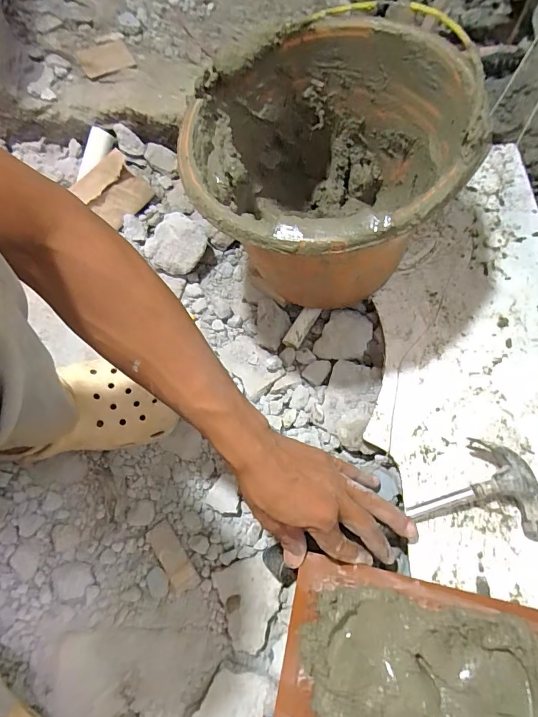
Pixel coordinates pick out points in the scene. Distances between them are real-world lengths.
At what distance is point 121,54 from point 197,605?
2.521 ft

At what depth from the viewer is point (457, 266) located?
0.510m

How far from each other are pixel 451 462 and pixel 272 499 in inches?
7.85

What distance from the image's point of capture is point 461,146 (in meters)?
0.332

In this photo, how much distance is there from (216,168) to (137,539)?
420mm

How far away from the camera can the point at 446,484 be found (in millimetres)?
414

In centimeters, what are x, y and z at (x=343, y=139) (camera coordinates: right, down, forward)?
(9.3, -27.6, 51.5)

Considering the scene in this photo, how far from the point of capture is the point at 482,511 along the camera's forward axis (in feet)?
1.306

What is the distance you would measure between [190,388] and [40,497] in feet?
0.990

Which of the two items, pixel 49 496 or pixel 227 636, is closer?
pixel 227 636

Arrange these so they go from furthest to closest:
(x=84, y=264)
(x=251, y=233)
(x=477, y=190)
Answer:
1. (x=477, y=190)
2. (x=251, y=233)
3. (x=84, y=264)

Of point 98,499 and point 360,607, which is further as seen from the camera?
point 98,499

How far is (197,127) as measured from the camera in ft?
1.301

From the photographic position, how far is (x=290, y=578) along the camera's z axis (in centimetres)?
44.4

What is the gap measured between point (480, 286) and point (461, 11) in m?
0.484

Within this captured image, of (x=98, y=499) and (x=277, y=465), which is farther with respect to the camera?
(x=98, y=499)

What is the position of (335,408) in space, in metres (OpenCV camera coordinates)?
(0.080, 0.060, 0.486)

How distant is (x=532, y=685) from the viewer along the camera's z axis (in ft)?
1.061

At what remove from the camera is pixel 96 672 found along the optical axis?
1.380 feet

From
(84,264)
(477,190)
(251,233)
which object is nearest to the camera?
(84,264)

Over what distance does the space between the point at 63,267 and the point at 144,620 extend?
37.9cm

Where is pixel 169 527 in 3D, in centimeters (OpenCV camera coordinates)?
(-11.7, 19.8, 48.1)

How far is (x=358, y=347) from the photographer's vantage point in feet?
1.620
